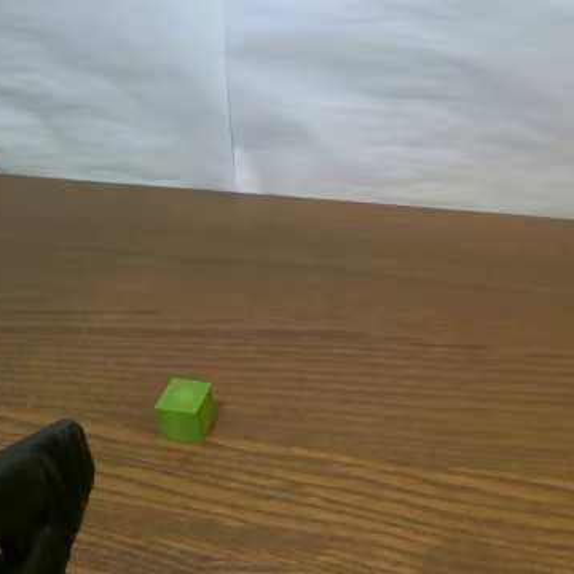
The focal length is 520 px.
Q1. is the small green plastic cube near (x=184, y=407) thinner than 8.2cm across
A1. Yep

